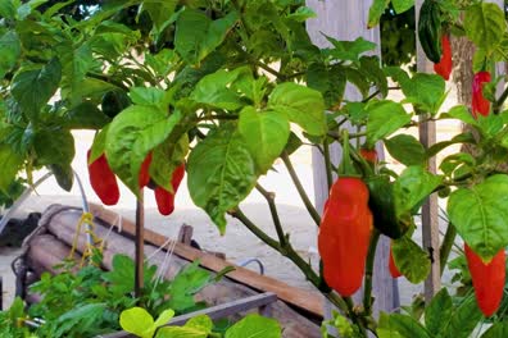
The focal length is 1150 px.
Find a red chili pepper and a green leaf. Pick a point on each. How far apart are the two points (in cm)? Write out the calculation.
Red chili pepper: pixel (345, 234), depth ≈ 103.7 cm
Green leaf: pixel (221, 173), depth ≈ 97.7 cm
Gap in the image plane ≈ 12.1 cm
Depth gap = 103.7 − 97.7 = 6.0 cm
Total distance = √(gap in the image plane² + depth gap²) = √(12.1² + 6.0²) = 13.5 cm
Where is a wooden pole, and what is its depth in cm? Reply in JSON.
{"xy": [139, 247], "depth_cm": 178.4}
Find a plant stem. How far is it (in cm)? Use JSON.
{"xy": [294, 259], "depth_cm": 126.5}
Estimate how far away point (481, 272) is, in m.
1.052
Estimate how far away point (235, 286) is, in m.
2.161
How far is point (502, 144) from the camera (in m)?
1.065
